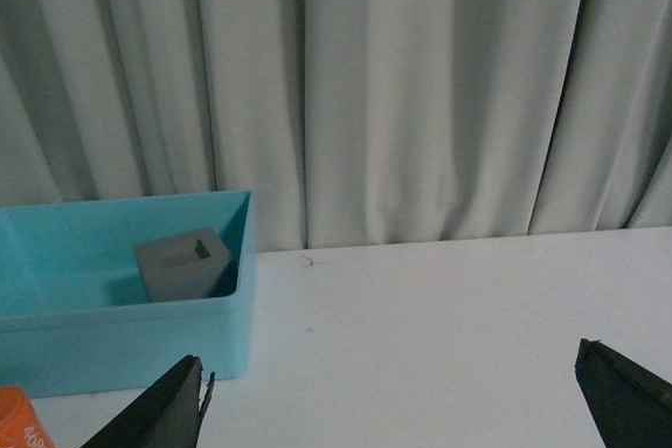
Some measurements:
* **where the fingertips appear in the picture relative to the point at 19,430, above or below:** above
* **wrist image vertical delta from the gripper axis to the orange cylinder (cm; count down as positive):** +19.7
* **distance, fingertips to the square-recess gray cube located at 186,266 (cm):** 40.1
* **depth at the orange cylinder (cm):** 31.3
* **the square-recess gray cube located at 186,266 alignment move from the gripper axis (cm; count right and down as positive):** (-15.8, +17.5)
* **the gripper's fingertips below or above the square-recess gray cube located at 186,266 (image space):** below
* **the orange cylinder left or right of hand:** left
